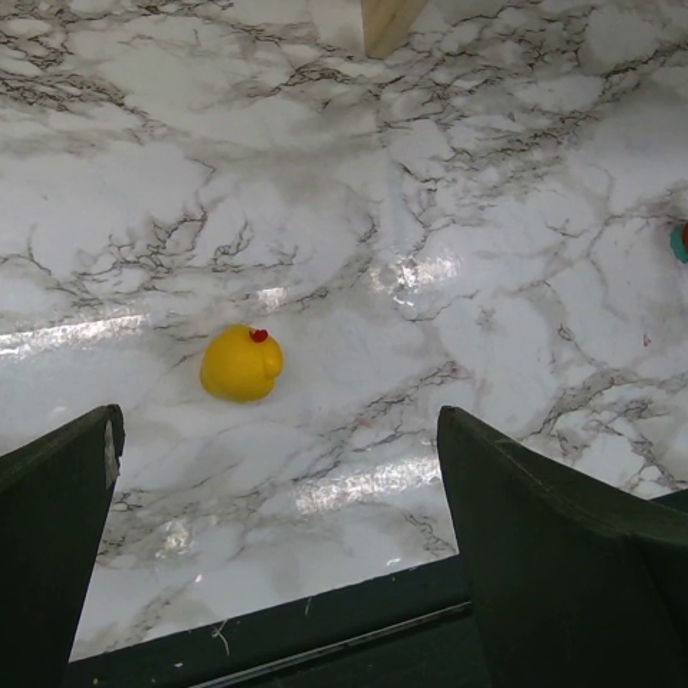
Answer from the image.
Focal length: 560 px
required lateral move for the yellow toy at (242,361)	Left
lens-to-yellow toy at (242,361) distance	26.5 cm
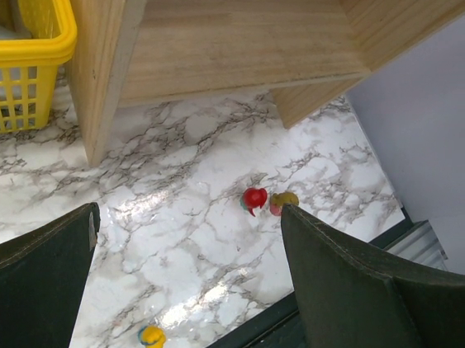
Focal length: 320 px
required lateral move for the yellow toy at (152,337)	Left
lens-to-yellow toy at (152,337) distance	41.3 cm
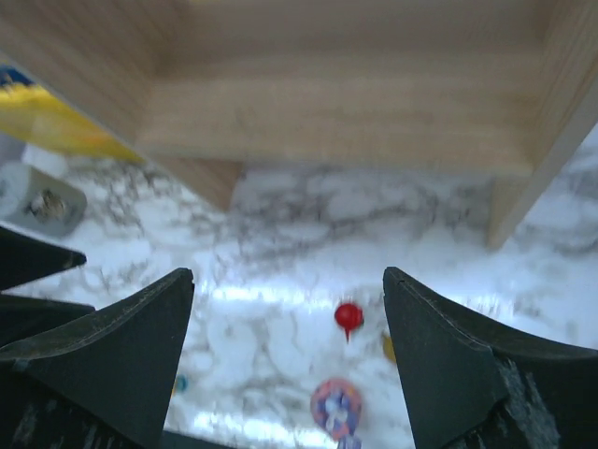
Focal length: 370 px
required lateral move for the red toy at (349,313)	Right
lens-to-red toy at (349,313) distance	42.4 cm
